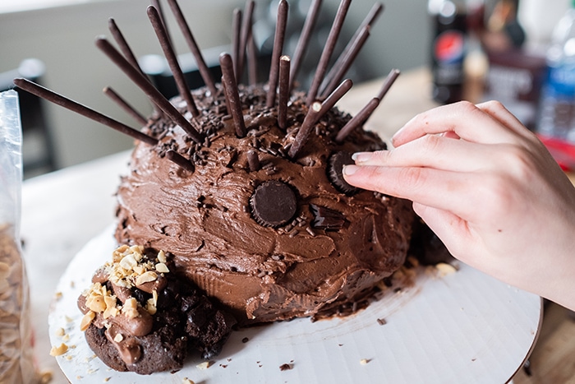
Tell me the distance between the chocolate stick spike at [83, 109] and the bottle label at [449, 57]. 62.8 cm
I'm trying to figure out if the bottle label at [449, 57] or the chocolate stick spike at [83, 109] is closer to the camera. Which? the chocolate stick spike
